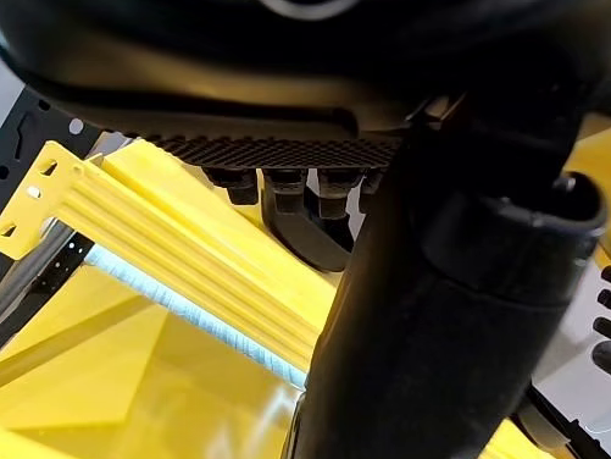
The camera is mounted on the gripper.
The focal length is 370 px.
The estimated depth of pixel (98, 5) from the camera is five centimetres.
The estimated depth of pixel (161, 46) from the camera is five centimetres.
The real-world distance between pixel (477, 408) and pixel (54, 344) is approximately sixty-eight centimetres.
The direct distance between pixel (322, 443) and pixel (216, 122) works out to seven centimetres.
The z-distance from the camera to pixel (305, 127) is six centimetres.
